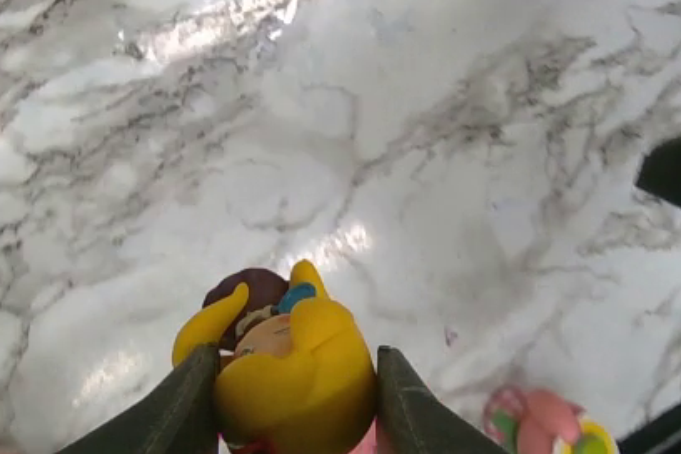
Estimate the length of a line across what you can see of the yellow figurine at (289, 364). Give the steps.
Real size ≈ 3.1 cm
Edge pixels: (217, 412), (354, 322)
Size in pixels = √((354 − 217)² + (412 − 322)²) = 164 px
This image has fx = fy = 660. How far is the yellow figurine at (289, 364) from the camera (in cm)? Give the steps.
Depth = focal length × real size / size in pixels = 660 × 3.1 / 164 = 12.5 cm
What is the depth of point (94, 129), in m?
0.240
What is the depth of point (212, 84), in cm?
25.1
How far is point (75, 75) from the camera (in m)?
0.235
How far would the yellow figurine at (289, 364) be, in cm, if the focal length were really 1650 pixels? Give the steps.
Depth = focal length × real size / size in pixels = 1650 × 3.1 / 164 = 31.2 cm
